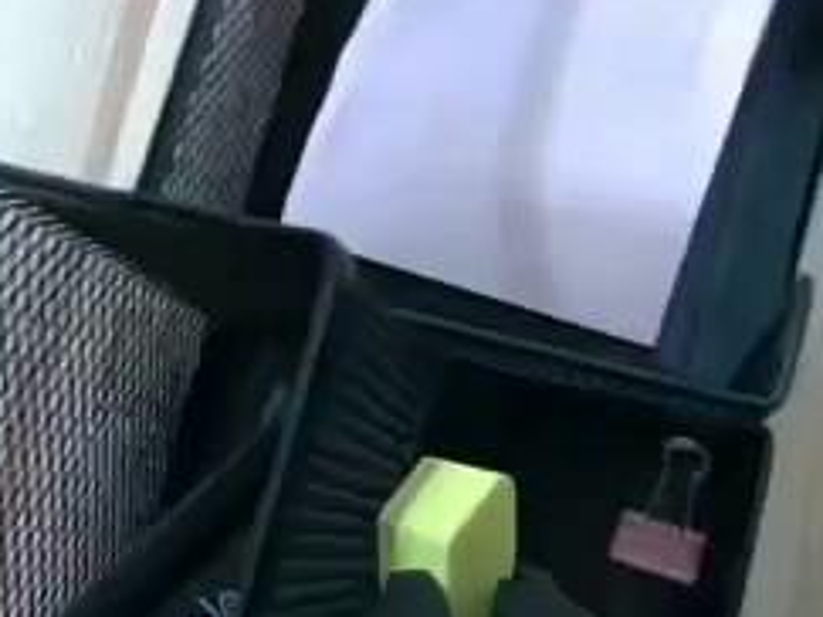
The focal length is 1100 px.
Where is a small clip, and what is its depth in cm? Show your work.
Pixel: (655, 547)
Edges: (651, 574), (695, 442)
Span in pixels = √((695 - 651)² + (574 - 442)²) = 139 px
Physical span ≈ 2.5 cm
Distance = focal length × physical span / span in pixels = 1100 × 2.5 / 139 = 19.8 cm
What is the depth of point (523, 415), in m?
0.205
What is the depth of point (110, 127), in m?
0.236
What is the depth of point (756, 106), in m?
0.193
